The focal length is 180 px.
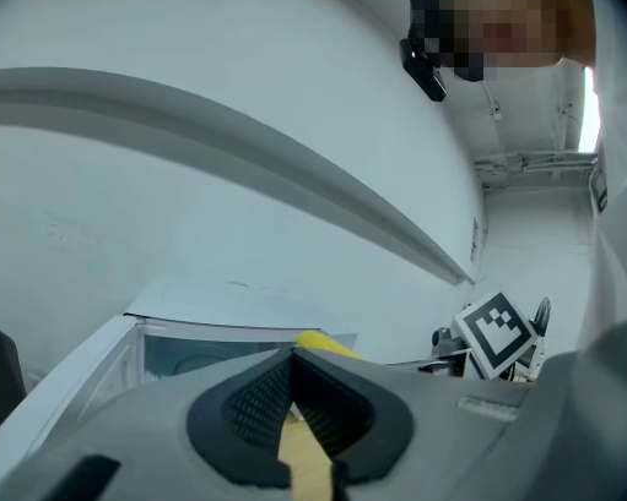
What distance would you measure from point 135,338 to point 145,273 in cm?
40.4

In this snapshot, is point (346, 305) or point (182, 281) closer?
point (182, 281)

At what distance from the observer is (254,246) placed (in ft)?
2.172

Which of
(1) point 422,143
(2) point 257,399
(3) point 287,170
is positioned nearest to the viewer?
(2) point 257,399

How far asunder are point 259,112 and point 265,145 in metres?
0.139

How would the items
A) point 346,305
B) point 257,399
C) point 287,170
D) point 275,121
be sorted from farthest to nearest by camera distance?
point 346,305 → point 287,170 → point 275,121 → point 257,399

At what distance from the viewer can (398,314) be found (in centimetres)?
130.0

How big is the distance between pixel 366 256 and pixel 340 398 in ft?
3.304

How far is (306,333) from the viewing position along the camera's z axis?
21.7 cm

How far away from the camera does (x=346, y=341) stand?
39.2 centimetres

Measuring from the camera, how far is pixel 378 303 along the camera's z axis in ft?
3.720

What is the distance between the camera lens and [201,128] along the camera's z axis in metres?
0.522

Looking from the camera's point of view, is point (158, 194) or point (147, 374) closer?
point (147, 374)

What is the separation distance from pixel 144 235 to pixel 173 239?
9.8cm

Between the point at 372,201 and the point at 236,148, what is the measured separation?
660 mm

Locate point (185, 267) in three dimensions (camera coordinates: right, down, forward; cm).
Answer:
(-41.9, 5.4, 52.1)

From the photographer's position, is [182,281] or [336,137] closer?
[182,281]

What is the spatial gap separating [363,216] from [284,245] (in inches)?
19.81

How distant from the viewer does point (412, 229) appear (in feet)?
3.733

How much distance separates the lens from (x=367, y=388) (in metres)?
0.061

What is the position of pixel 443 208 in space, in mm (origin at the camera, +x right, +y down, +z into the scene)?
(1044, -338, 1352)

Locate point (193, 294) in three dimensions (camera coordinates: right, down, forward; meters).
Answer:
(-0.263, 0.097, 0.347)

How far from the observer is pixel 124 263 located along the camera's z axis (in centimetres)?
40.2
